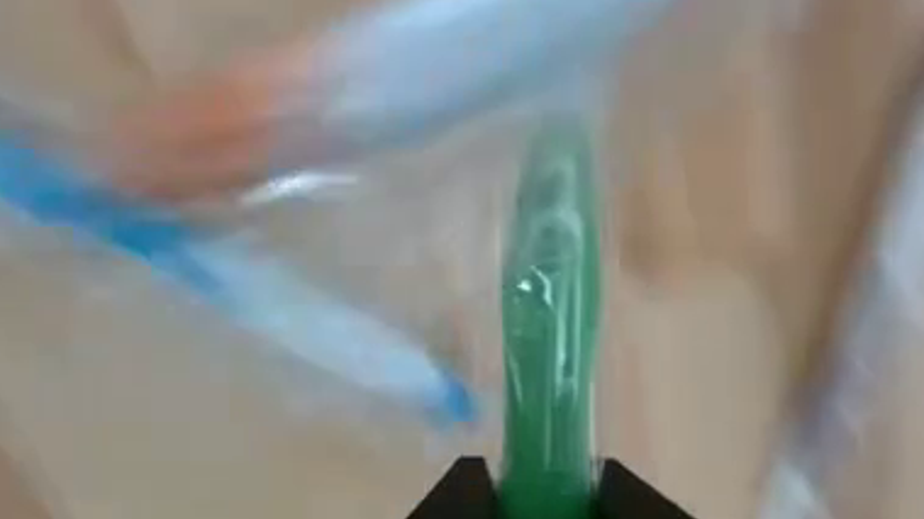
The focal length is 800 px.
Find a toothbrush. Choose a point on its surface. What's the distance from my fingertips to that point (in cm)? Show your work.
Where the fingertips would meet: pixel (537, 492), depth ≈ 10.9 cm
Toothbrush: pixel (325, 330), depth ≈ 16.5 cm
Forward = object depth − fingertip depth = 16.5 − 10.9 = 5.6 cm
Right of the fingertips ≈ -3.8 cm
Down from the fingertips ≈ -2.4 cm
Distance = √(forward² + right² + down²) = √(5.6² + (-3.8)² + (-2.4)²) = 7.2 cm
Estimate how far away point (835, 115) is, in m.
0.19
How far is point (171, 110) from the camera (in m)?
0.14
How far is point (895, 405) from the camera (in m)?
0.24
